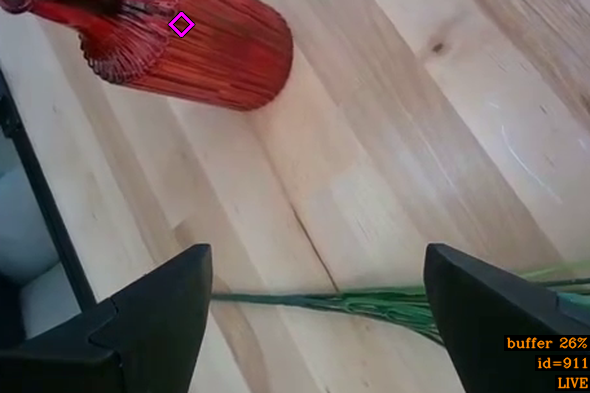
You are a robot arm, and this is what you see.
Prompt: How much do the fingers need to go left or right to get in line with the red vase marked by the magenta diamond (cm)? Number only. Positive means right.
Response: -5.1

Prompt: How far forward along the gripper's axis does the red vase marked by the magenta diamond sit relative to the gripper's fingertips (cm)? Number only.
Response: 7.4

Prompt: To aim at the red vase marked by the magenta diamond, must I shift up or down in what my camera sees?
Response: up

